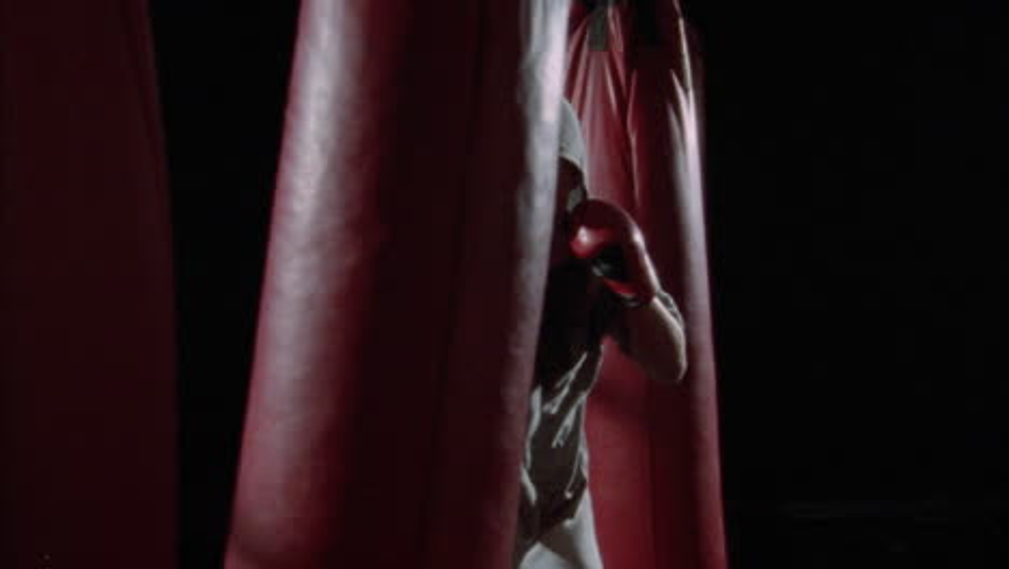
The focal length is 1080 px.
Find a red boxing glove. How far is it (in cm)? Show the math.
Position in the image: (613, 251)
Edge pixels: (581, 203), (650, 300)
Size in the image = √((650 - 581)² + (300 - 203)²) = 119 px
Real size ≈ 26.0 cm
Distance from the camera = focal length × real size / size in the image = 1080 × 26.0 / 119 = 236.0 cm
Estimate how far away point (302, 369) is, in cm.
178.5
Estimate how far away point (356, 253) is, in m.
1.788
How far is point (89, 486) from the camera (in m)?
1.778
